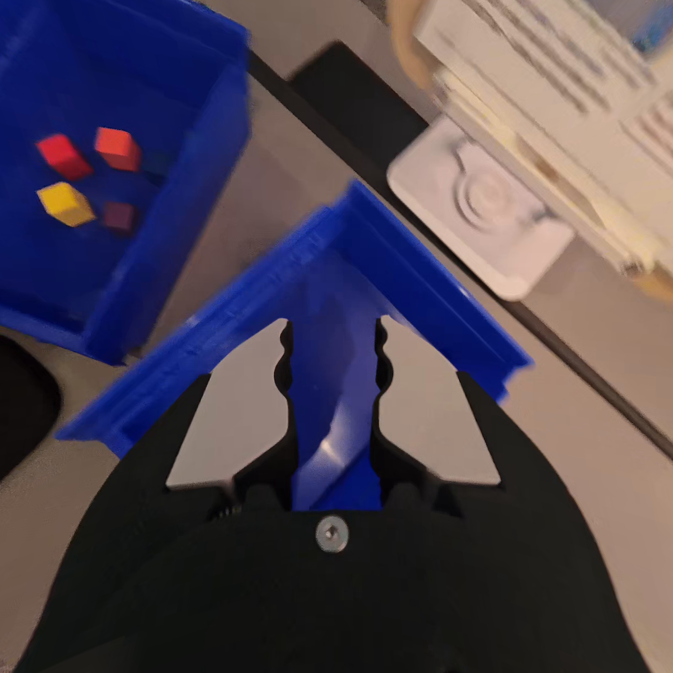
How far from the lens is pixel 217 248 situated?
1.010 feet

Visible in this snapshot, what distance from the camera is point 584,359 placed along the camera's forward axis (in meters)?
0.352

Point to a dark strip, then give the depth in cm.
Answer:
[316, 118], 33.9 cm

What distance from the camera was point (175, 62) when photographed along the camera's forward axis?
275 millimetres

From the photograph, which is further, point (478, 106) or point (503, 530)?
point (478, 106)

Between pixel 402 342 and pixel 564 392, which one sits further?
pixel 564 392

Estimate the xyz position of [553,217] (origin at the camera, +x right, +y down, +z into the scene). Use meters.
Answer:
(0.255, -0.140, 0.331)

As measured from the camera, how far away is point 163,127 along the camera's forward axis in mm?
311

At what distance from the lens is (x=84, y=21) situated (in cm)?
26.6

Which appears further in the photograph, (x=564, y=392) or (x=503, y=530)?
(x=564, y=392)

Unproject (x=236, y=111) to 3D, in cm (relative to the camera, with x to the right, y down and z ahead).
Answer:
(-9.6, -21.6, 27.1)

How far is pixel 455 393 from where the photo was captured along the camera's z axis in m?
0.086

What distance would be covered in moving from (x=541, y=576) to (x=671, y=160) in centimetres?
25.9

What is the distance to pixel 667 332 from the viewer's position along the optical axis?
1.220 ft

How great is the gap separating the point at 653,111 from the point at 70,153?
455 millimetres

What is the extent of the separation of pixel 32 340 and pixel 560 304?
23.04 inches

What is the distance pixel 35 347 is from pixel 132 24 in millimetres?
313

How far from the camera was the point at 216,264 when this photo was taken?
306 millimetres
